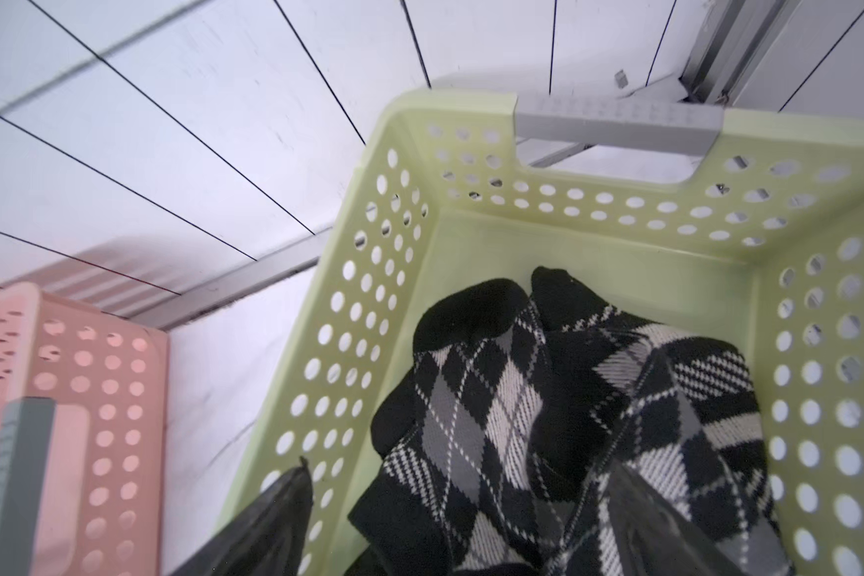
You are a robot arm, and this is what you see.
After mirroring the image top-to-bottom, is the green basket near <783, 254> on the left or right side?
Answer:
right
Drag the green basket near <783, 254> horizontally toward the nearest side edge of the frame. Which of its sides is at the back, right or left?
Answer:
left
